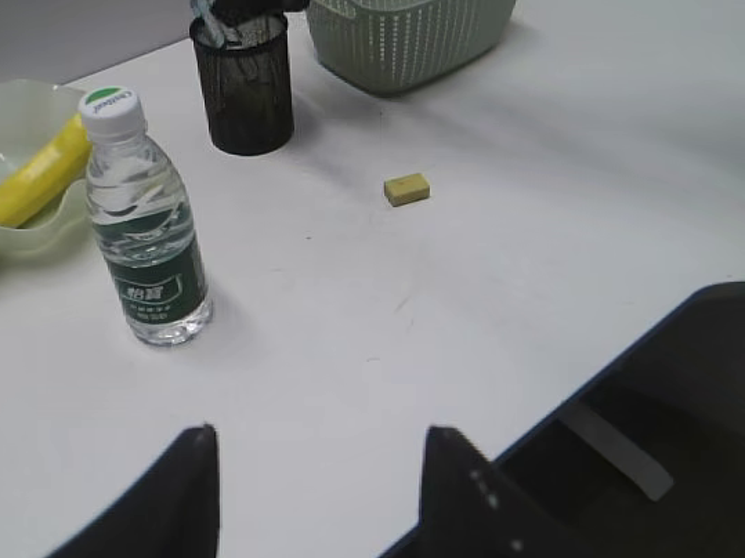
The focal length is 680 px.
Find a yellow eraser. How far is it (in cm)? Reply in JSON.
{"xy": [405, 189], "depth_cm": 53.6}
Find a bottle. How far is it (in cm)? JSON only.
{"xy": [138, 200], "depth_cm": 36.9}
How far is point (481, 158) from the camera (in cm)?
57.7
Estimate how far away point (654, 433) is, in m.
1.142
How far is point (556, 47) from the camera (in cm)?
69.3
